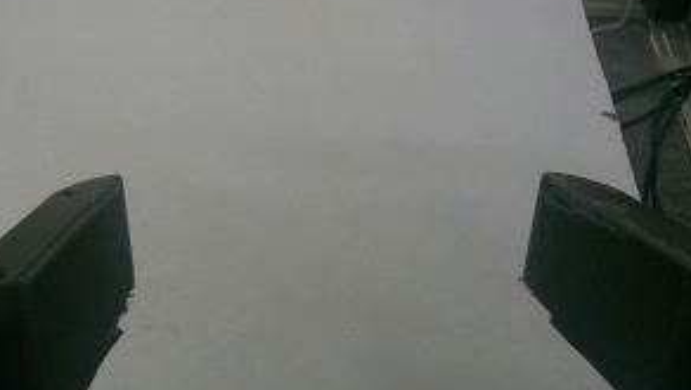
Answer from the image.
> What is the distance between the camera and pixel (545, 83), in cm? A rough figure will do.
21 cm
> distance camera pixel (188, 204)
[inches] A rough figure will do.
6 in
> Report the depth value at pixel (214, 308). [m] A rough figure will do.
0.15 m
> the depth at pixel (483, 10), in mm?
228 mm
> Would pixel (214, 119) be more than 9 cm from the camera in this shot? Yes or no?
yes
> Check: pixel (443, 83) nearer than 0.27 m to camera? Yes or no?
yes
